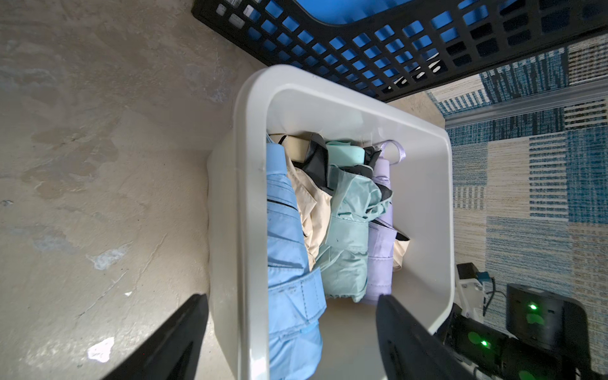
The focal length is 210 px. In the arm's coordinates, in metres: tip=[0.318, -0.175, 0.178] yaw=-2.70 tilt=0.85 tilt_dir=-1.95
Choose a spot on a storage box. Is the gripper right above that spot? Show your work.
Storage box: pixel (253, 197)
Where the gripper would land: (194, 246)
Gap right in the image ≈ -0.013 m, ignoring height (the point only appears right of the landing spot because of the viewpoint)
Gap up in the image ≈ 0.045 m
Image right, in the arm's axes = (cos(yaw), sin(yaw)) = (cos(-2.70), sin(-2.70)) = (-0.904, -0.427)
Image up, in the arm's axes = (-sin(yaw), cos(yaw)) = (0.427, -0.904)
Move = gap right × image right + gap up × image up = -0.013 × (-0.904, -0.427) + 0.045 × (0.427, -0.904) = (0.031, -0.035) m
Target = tip + move = (0.318, -0.175) + (0.031, -0.035) = (0.349, -0.210) m
Distance to move = √(0.031² + (-0.035)²) = 0.047 m
Lined up (within 0.02 m)? 0.047 ≥ 0.02, so no
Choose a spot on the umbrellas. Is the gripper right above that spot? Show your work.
Umbrellas: pixel (348, 243)
Where the gripper would land: (194, 246)
Gap right in the image ≈ 0.125 m
Gap up in the image ≈ 0.001 m
Image right, in the arm's axes = (cos(yaw), sin(yaw)) = (cos(-2.70), sin(-2.70)) = (-0.904, -0.427)
Image up, in the arm's axes = (-sin(yaw), cos(yaw)) = (0.427, -0.904)
Move = gap right × image right + gap up × image up = 0.125 × (-0.904, -0.427) + 0.001 × (0.427, -0.904) = (-0.113, -0.054) m
Target = tip + move = (0.318, -0.175) + (-0.113, -0.054) = (0.205, -0.229) m
Distance to move = √((-0.113)² + (-0.054)²) = 0.125 m
Lined up (within 0.02 m)? 0.125 ≥ 0.02, so no
